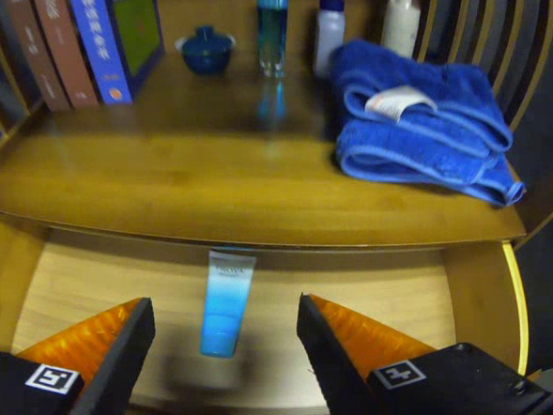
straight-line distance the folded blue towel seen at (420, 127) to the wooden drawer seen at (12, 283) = 16.8 inches
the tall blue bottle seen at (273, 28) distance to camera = 11.6 inches
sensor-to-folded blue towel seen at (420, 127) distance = 8.3 inches
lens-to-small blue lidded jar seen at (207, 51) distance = 12.1 inches
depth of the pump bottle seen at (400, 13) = 10.9 inches
